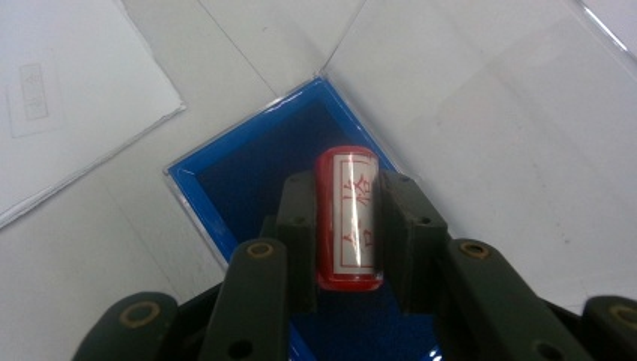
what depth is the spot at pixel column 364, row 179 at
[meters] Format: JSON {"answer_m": 0.093}
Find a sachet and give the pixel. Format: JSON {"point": null}
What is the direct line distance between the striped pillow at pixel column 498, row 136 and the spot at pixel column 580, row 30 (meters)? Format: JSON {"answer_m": null}
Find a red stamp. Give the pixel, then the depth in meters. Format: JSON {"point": [346, 218], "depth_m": 0.090}
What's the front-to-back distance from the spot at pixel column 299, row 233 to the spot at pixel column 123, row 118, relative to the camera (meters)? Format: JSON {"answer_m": 0.082}
